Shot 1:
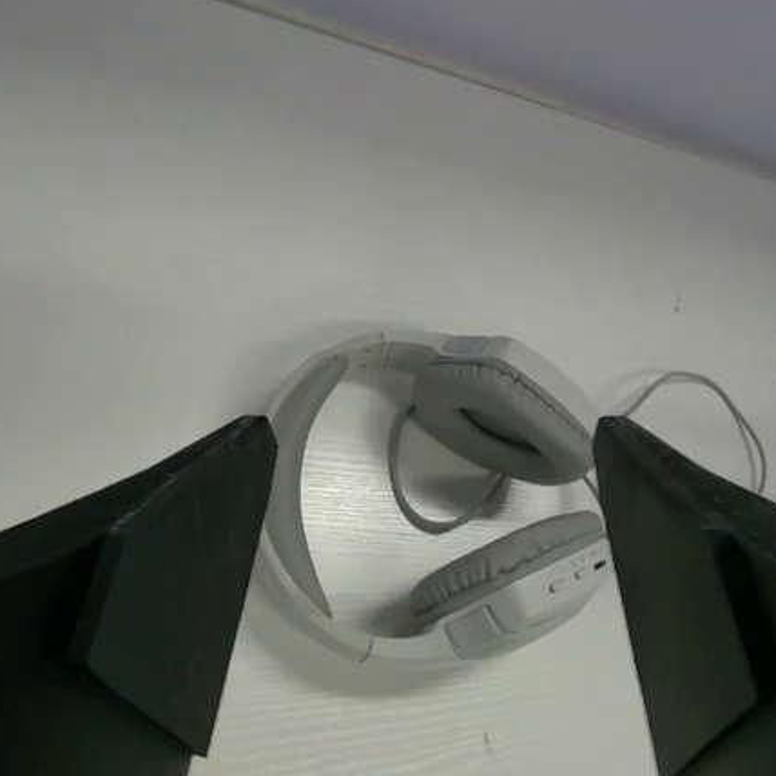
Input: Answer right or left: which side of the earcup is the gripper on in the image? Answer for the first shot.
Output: left
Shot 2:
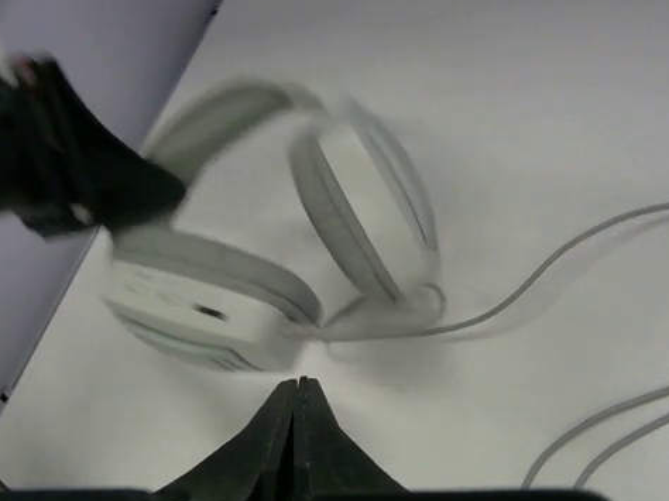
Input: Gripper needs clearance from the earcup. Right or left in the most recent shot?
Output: right
